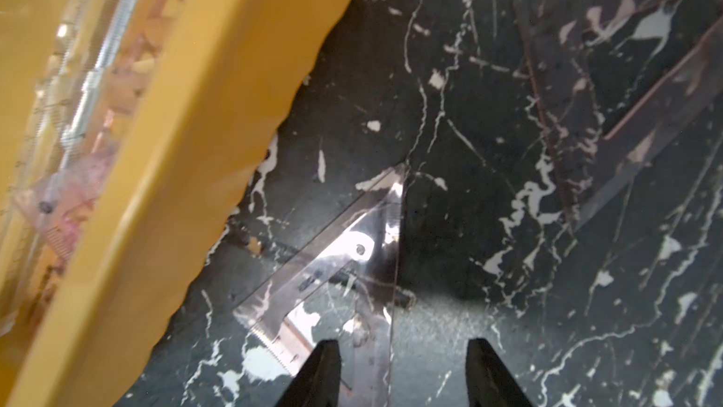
Suppose a caption reads 'the large set square at 561,110 appears on the right side of the small set square at 337,270'. Is the caption correct? Yes.
To extend this photo's scene beyond the gripper, continuing away from the large set square at 561,110, should I add canvas on the left or right edge? Left.
